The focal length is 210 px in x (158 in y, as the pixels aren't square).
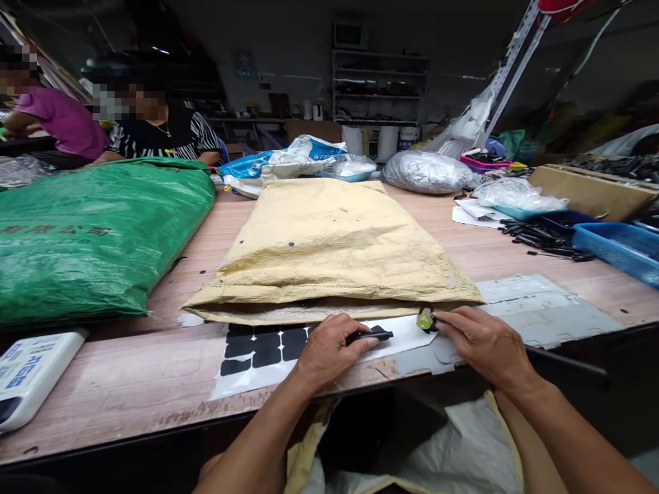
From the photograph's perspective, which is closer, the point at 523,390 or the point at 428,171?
the point at 523,390

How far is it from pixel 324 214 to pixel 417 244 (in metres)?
0.25

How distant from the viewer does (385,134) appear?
3.51 m

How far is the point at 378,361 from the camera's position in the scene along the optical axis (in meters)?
0.31

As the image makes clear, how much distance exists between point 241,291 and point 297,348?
0.15 meters

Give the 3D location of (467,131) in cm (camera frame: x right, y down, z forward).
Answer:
(73.5, -81.5, 106.4)

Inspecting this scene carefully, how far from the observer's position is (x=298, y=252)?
1.609 ft

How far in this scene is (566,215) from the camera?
26.08 inches

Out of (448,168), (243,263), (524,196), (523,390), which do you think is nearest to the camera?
(523,390)

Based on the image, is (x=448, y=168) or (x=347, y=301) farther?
(x=448, y=168)

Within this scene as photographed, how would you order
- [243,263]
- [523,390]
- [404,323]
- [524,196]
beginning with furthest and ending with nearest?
[524,196]
[243,263]
[404,323]
[523,390]

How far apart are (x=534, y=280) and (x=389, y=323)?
0.38 m

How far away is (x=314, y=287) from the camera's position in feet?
1.31

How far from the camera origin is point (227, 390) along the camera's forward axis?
0.30 metres

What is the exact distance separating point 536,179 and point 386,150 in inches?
135.14

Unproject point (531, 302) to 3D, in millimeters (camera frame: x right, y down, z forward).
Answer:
(404, 149, 391)

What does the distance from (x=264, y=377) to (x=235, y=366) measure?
0.05m

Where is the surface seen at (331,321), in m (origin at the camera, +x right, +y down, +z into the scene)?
(0.004, 0.152, 0.328)

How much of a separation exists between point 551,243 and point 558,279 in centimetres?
17.5

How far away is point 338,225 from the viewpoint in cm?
52.1

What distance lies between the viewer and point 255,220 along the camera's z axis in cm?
58.2

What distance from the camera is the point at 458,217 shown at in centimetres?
71.8

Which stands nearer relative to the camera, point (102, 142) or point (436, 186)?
point (436, 186)
